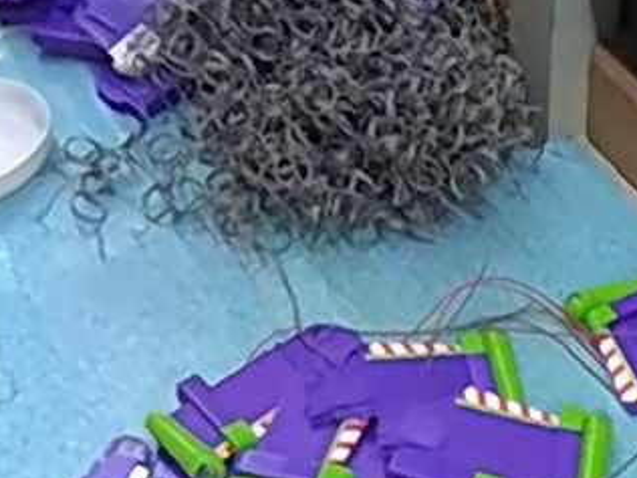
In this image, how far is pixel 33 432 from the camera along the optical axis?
52.5 cm

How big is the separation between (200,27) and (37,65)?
0.462 feet

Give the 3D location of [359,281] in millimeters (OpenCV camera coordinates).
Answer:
(20, 20, 566)

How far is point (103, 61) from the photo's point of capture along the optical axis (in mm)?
696

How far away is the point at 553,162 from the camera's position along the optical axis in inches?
23.60

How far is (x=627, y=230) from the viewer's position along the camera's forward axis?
0.56 m

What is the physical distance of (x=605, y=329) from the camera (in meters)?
0.51

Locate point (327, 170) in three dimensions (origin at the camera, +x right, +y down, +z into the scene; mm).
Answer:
(5, -32, 559)

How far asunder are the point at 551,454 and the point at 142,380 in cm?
18.1

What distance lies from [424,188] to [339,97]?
0.06m

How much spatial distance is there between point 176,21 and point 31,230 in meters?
0.13

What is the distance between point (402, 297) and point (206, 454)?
0.404ft

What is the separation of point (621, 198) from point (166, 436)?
25.0cm

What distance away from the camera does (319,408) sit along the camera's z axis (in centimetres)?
49.2

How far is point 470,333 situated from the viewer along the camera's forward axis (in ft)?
1.71

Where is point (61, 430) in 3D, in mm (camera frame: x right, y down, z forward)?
(-106, 79, 521)

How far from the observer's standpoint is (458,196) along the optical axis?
55.9cm

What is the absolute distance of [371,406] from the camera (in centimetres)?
49.3
